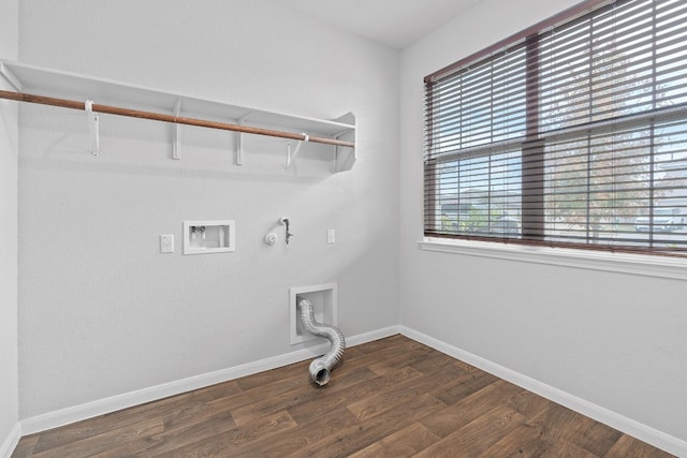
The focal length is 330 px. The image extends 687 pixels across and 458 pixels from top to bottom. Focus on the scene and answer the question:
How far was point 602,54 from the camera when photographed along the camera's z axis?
1808 mm

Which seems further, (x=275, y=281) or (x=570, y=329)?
(x=275, y=281)

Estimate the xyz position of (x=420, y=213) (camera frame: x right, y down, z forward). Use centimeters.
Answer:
(68, -13, 292)

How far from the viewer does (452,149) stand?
2652 millimetres

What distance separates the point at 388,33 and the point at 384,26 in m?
0.11

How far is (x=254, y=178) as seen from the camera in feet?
7.57

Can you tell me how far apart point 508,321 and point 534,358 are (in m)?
0.26

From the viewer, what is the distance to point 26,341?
169 centimetres

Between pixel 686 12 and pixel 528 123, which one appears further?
pixel 528 123

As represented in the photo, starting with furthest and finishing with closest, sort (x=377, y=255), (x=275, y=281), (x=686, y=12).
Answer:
(x=377, y=255) → (x=275, y=281) → (x=686, y=12)

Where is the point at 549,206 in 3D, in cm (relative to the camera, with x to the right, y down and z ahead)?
(128, -14, 206)

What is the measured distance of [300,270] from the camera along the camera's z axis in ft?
8.32

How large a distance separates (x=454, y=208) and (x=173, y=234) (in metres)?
2.05

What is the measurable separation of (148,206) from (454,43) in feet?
8.18

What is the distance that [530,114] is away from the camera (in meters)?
2.14

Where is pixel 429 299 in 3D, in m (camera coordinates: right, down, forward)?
(0.74, 0.61, 2.83)

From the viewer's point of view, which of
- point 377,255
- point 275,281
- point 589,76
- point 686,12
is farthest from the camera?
point 377,255

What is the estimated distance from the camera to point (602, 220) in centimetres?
182

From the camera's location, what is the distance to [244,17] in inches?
88.3

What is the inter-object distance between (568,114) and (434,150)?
102 centimetres

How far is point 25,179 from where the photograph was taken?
1671mm

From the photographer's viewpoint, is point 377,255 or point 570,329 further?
point 377,255

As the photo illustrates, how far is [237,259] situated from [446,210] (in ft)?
5.49
